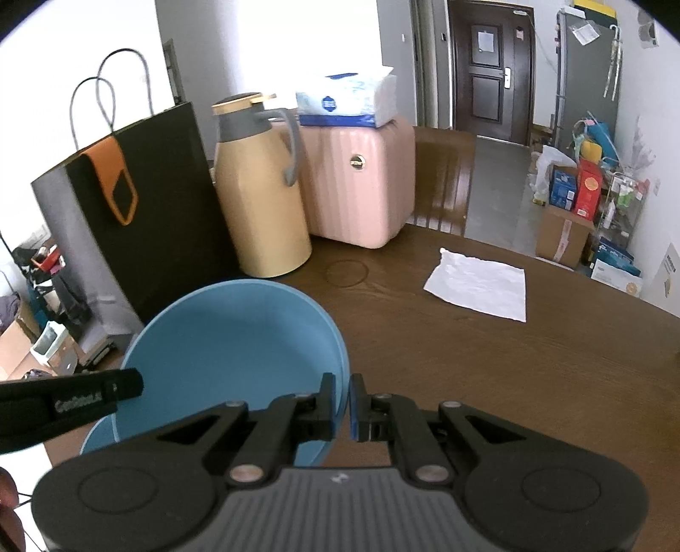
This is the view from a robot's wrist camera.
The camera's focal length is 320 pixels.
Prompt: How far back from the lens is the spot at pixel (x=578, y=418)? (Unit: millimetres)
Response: 298 millimetres.

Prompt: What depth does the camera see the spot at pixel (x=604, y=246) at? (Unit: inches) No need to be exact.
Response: 53 inches.

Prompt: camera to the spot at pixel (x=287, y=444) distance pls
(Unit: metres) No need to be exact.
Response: 0.08 metres.

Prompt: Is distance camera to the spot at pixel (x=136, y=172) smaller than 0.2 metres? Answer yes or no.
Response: No.

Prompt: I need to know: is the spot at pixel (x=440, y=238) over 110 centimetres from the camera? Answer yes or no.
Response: No.

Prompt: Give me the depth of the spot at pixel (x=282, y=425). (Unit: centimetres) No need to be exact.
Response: 8 centimetres.

